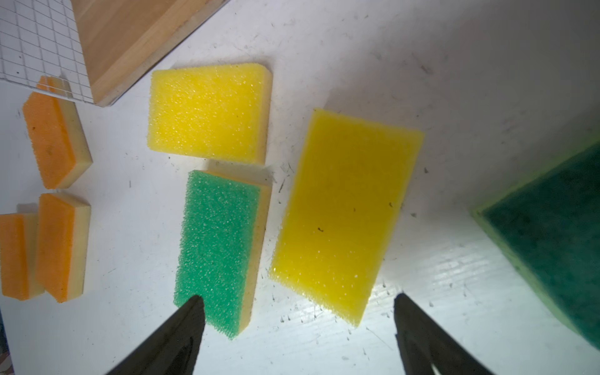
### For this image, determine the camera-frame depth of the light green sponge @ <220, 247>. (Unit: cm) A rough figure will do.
Somewhere near 17 cm.

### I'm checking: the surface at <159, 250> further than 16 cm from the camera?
yes

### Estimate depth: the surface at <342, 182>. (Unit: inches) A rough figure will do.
About 5 in.

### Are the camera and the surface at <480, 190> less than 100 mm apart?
no

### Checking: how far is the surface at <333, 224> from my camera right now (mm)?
Its depth is about 137 mm.

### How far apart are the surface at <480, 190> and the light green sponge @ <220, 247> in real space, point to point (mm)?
roughly 180 mm

